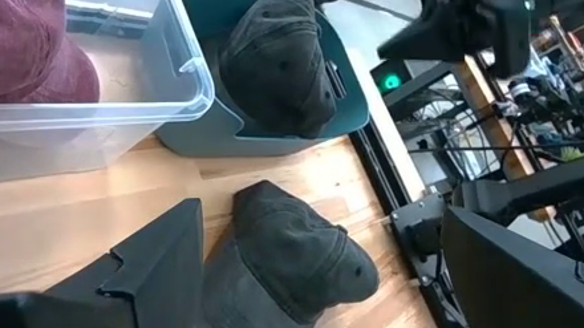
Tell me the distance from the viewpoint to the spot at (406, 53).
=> The spot at (406, 53) sits about 0.421 metres away.
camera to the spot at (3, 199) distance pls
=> It's roughly 0.360 metres from the lens.
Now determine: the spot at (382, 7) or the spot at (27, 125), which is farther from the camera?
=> The spot at (382, 7) sits farther back.
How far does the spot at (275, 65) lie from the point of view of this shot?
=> The depth is 0.500 metres.
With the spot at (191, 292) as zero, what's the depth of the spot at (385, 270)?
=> The spot at (385, 270) is farther by 0.599 metres.
